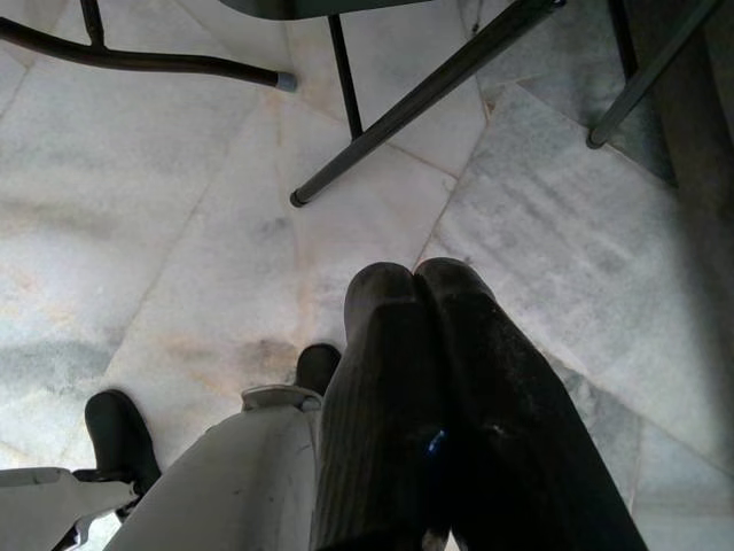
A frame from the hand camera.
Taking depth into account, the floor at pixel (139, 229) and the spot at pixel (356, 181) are 12.5 inches apart.
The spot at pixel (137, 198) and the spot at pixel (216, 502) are 24.1 inches apart.
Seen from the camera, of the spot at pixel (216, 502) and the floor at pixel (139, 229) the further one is the floor at pixel (139, 229).
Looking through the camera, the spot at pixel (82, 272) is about 26.0 inches away.
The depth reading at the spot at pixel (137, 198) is 26.2 inches.
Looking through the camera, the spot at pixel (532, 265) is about 25.9 inches away.
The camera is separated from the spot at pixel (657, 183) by 26.1 inches.
